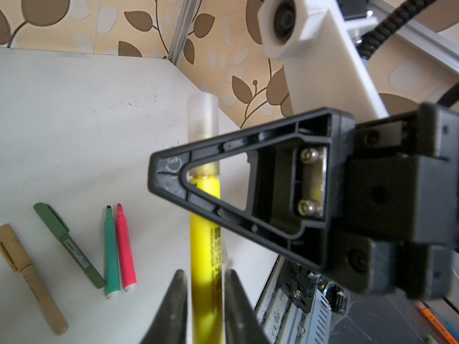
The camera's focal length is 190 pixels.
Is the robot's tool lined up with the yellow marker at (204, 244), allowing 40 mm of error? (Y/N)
Y
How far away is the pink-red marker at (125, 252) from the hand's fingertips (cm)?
21.1 cm
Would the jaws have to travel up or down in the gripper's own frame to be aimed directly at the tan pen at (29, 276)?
down
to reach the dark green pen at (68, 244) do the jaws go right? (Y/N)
N
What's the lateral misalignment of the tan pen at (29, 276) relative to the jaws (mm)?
left: 194 mm
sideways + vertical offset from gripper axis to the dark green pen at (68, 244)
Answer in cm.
left: 17.5 cm and down: 10.0 cm
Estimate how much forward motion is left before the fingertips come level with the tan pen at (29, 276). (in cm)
7.7 cm
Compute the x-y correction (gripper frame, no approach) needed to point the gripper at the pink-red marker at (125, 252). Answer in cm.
left: 11.2 cm and down: 12.6 cm
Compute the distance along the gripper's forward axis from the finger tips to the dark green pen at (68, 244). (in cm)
11.6 cm
